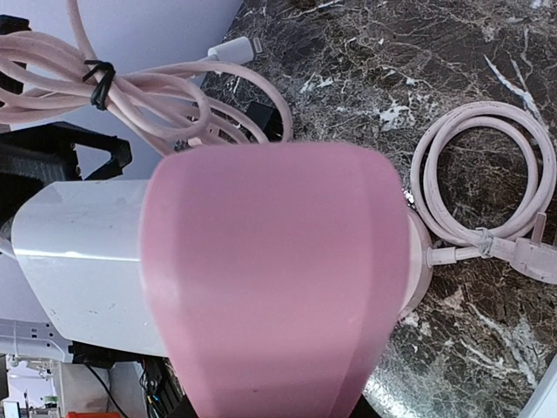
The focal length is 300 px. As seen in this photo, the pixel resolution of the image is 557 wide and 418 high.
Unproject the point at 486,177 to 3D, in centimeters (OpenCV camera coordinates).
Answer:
(14.5, -2.2, 16.4)

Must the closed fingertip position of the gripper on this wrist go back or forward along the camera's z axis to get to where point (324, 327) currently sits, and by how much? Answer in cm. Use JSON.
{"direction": "back", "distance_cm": 5.4}

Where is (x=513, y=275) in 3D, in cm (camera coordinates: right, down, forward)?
(15.1, 4.1, 14.0)

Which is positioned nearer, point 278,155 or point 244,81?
point 278,155

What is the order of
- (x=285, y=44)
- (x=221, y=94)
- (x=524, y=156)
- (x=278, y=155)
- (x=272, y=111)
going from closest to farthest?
(x=278, y=155)
(x=524, y=156)
(x=272, y=111)
(x=285, y=44)
(x=221, y=94)

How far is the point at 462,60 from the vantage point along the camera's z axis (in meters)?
0.18

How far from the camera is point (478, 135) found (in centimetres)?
17.0

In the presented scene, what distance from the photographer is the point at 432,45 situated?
201 mm

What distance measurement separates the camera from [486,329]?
0.15 m

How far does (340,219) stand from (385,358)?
0.07 m

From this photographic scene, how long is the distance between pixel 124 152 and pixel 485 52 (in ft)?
0.90

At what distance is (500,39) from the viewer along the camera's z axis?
0.16m

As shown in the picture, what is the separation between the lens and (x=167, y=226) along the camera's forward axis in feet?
0.12

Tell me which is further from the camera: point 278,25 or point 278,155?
point 278,25

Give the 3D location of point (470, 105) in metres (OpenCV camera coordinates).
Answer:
(0.141, -0.073, 0.170)

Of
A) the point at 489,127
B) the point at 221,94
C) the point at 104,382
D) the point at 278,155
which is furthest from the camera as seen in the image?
the point at 104,382

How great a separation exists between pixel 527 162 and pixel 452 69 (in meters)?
0.10

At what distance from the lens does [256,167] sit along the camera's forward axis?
4.1cm

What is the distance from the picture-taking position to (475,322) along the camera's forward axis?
0.15m

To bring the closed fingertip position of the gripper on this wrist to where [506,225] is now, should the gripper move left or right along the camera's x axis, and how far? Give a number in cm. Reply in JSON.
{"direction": "right", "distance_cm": 13.9}

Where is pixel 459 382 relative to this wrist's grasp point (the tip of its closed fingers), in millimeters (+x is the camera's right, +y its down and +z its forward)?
(125, 64, 55)

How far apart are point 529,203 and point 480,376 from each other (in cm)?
11.3

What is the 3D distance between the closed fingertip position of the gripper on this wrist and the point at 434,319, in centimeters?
13.9

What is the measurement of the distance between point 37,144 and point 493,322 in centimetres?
32.9

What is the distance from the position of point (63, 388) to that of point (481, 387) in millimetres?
862

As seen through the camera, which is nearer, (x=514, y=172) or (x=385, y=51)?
(x=514, y=172)

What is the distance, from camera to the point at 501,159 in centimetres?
15.6
